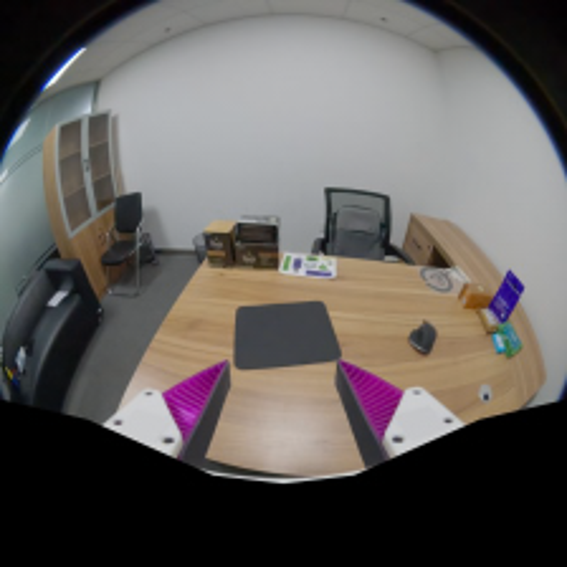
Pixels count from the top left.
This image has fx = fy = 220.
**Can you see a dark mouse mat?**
Yep

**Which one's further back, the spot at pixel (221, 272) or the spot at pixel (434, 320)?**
The spot at pixel (221, 272)

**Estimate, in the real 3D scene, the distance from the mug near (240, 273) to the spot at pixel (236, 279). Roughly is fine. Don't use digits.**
No mug in this image

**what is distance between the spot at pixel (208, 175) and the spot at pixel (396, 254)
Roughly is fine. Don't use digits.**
Sixty-five inches

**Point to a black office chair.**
(358, 224)

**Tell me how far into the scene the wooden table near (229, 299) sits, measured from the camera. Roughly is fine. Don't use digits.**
Twenty-six inches

